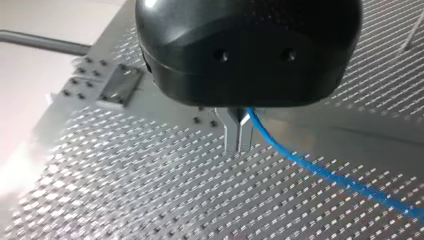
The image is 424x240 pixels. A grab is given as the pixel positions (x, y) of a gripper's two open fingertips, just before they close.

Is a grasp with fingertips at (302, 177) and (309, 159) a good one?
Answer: Yes

